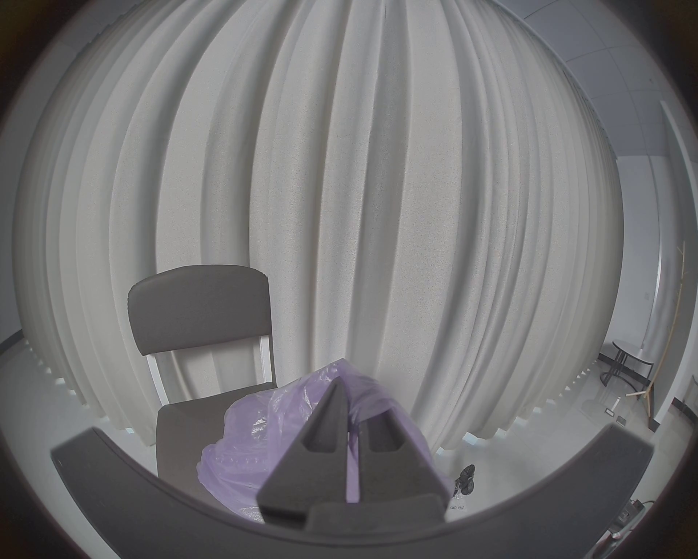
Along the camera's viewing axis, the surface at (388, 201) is 39.0 cm out.
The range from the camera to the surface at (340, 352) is 39.1 cm.
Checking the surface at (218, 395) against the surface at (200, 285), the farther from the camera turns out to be the surface at (218, 395).
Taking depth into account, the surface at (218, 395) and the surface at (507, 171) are 104.7 cm apart.
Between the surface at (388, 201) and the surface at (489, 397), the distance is 93.7 cm.
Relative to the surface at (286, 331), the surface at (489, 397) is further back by 17.8 cm.
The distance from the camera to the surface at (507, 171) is 34.6 cm.
